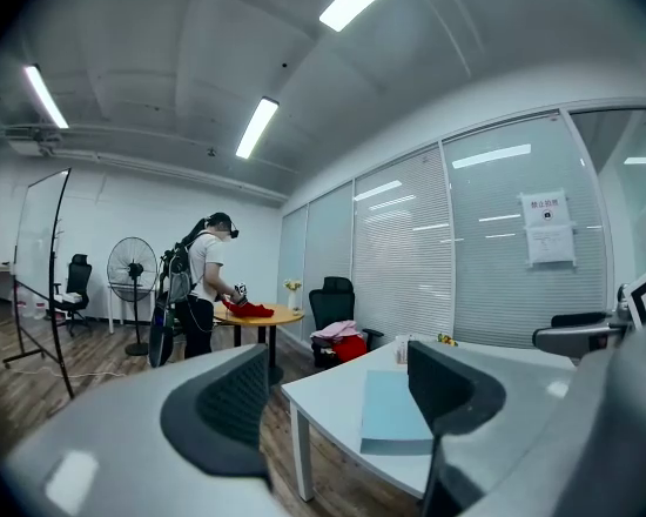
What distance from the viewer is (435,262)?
1.228 meters

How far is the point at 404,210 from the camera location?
4.885 ft

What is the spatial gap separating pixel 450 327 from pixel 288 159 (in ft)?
12.946

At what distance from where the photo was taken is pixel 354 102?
6.586 ft

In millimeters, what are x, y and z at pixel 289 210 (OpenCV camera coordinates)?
(-680, -953, 3495)

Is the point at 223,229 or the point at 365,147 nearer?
the point at 223,229

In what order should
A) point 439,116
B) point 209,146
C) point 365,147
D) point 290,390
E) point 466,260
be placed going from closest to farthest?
point 290,390 → point 466,260 → point 439,116 → point 365,147 → point 209,146

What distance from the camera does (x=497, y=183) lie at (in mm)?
857

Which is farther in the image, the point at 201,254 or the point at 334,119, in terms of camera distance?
the point at 334,119

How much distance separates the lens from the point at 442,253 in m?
1.189

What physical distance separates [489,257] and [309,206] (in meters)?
2.556

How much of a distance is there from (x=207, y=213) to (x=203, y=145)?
125.4cm

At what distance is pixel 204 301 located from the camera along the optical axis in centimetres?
105.3

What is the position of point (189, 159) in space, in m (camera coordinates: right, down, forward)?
(-2.666, -1.931, 2.840)

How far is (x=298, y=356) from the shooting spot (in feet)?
7.515

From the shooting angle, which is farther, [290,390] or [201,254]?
[201,254]

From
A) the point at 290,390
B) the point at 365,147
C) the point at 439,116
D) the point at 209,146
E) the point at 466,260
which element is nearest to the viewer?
the point at 290,390

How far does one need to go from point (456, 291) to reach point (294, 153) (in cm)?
360.2

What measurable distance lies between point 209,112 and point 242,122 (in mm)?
596

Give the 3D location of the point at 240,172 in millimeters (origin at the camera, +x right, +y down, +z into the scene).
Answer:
(-1749, -1784, 3359)

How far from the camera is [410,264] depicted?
55.24 inches

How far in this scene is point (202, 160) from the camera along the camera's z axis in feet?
9.718

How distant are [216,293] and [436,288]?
1637mm
